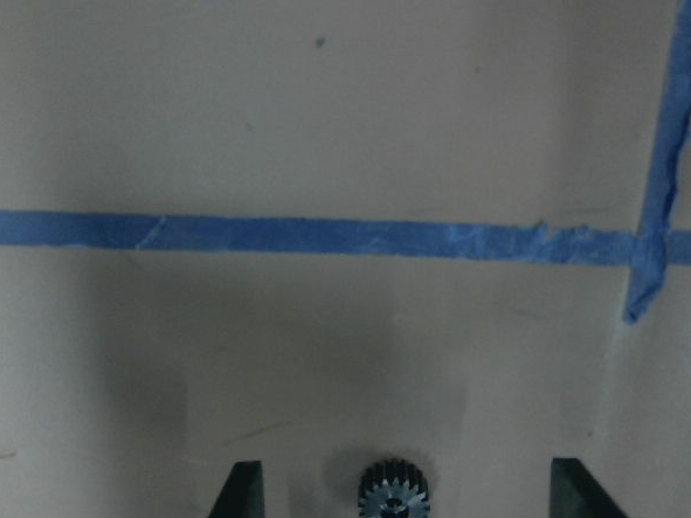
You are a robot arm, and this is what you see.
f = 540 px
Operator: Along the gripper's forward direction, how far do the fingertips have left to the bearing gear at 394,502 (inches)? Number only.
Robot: 0.3
